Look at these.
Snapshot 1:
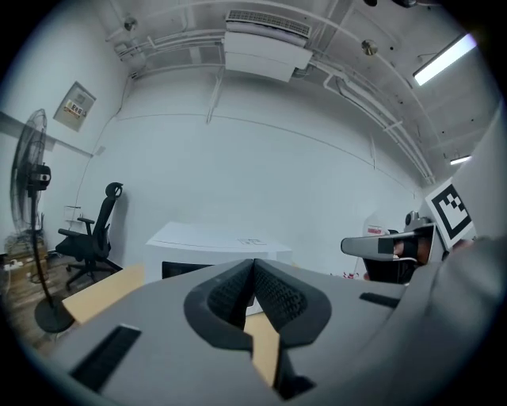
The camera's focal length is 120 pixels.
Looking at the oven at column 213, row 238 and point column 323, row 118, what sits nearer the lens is the oven at column 213, row 238.
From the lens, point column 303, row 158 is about 1.4 m away.
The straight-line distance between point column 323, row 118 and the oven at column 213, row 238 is 2.2 m.
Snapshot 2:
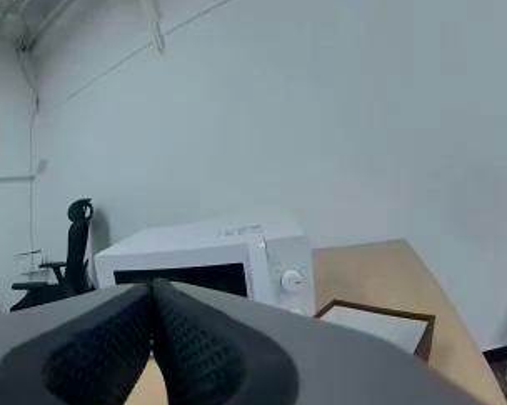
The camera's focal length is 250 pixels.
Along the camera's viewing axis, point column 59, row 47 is 1.9 m out.
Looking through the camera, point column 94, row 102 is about 1.8 m away.
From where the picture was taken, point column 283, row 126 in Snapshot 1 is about 1.4 m away.
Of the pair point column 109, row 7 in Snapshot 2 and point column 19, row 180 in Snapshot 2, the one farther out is point column 19, row 180 in Snapshot 2.
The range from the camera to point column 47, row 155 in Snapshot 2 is 2.1 m.
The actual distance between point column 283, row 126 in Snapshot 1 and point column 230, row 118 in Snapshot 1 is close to 0.7 m.
